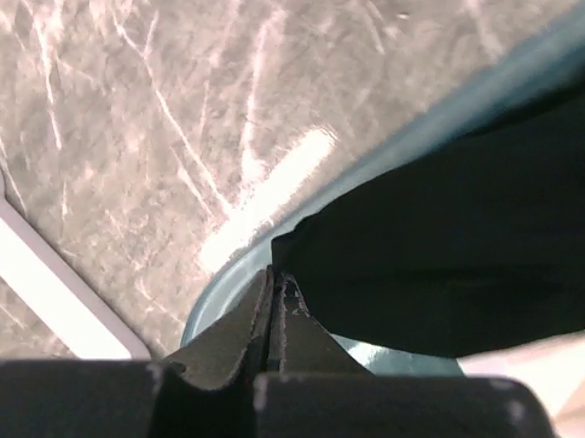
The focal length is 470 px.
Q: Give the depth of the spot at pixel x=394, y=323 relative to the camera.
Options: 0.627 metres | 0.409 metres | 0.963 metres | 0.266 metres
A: 0.266 metres
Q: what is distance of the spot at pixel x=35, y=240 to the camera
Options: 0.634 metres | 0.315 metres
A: 0.315 metres
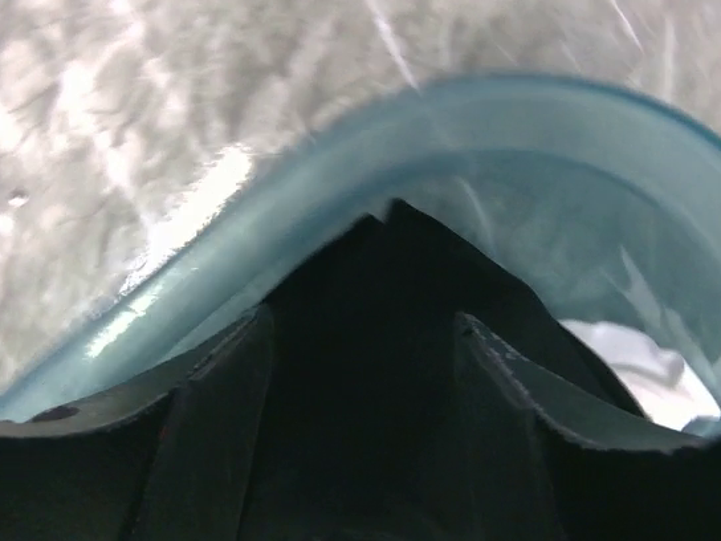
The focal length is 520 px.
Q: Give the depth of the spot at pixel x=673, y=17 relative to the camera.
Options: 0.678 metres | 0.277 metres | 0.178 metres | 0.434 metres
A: 0.178 metres
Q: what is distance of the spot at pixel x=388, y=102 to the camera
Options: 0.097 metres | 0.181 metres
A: 0.181 metres
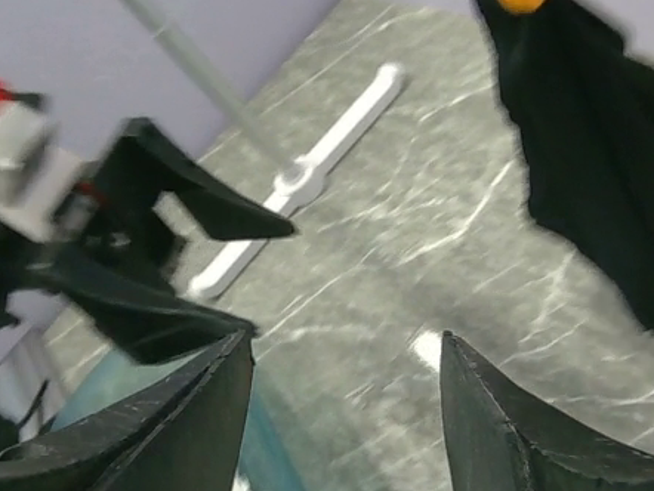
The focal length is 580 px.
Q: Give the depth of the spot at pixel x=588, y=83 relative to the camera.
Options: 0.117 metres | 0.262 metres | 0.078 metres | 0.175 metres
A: 0.262 metres
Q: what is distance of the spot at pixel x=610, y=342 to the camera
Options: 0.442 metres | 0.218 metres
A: 0.442 metres
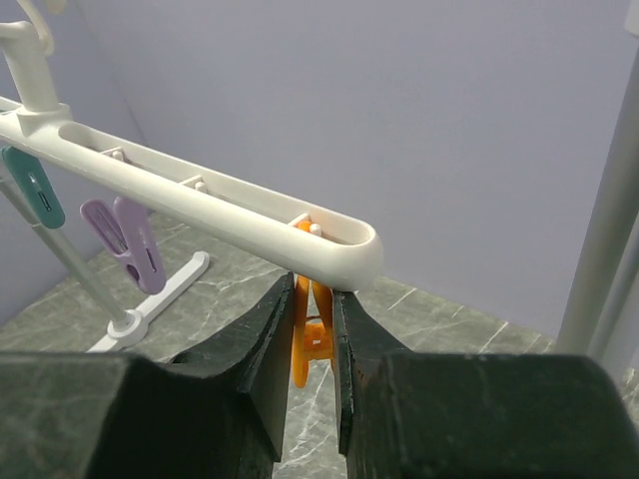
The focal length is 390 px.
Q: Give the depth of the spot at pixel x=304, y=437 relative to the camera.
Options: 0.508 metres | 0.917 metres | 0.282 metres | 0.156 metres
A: 0.508 metres
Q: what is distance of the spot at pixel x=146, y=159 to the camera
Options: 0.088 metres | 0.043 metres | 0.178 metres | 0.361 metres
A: 0.178 metres
